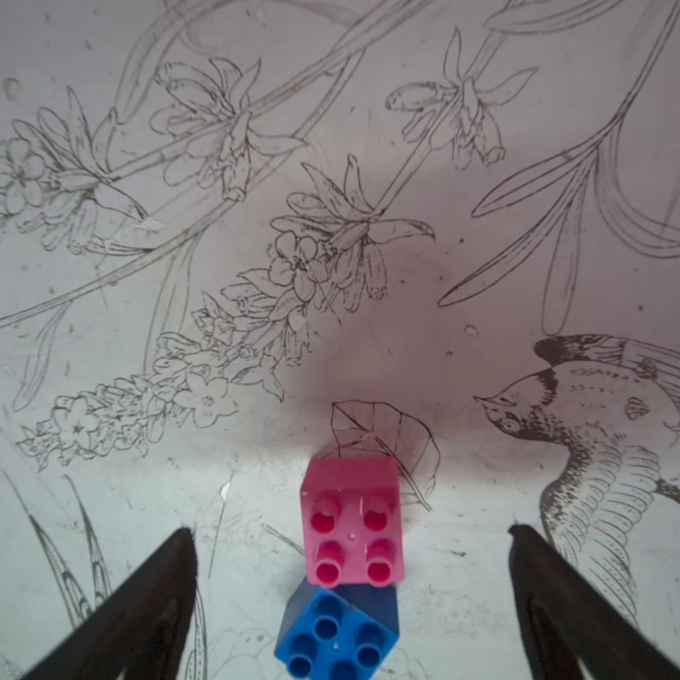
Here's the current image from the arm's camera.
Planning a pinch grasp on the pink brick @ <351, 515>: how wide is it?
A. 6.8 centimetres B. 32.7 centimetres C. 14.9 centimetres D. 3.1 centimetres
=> D.
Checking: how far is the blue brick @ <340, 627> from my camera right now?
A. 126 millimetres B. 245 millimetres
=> A.
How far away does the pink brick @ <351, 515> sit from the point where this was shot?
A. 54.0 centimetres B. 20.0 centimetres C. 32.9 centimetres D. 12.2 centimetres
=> D.
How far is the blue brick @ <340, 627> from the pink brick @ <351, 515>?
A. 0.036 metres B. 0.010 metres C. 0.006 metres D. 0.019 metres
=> A.
